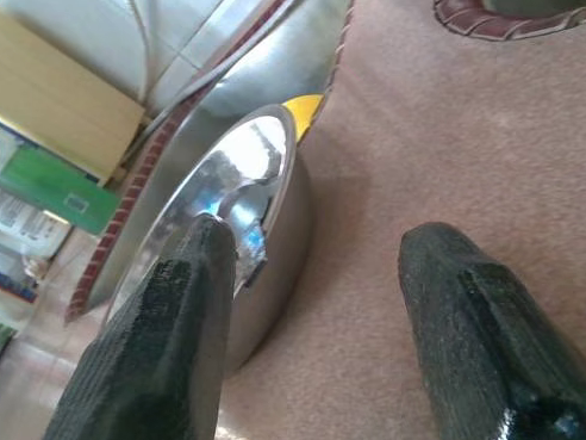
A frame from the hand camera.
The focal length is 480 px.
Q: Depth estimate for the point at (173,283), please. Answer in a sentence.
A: Relative to the camera, the point at (173,283) sits at a depth of 3 inches.
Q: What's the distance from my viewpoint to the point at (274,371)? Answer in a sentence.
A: In this image, the depth of the point at (274,371) is roughly 6 inches.
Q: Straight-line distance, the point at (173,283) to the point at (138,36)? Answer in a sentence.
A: distance from the point at (173,283) to the point at (138,36) is roughly 26 inches
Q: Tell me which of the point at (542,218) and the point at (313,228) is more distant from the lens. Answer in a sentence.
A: When the point at (542,218) and the point at (313,228) are compared by camera distance, the farther is the point at (313,228).
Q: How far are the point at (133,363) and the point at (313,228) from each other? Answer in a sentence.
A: Taking depth into account, the point at (133,363) and the point at (313,228) are 5 inches apart.
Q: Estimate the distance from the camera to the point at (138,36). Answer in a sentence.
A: Relative to the camera, the point at (138,36) sits at a depth of 26 inches.
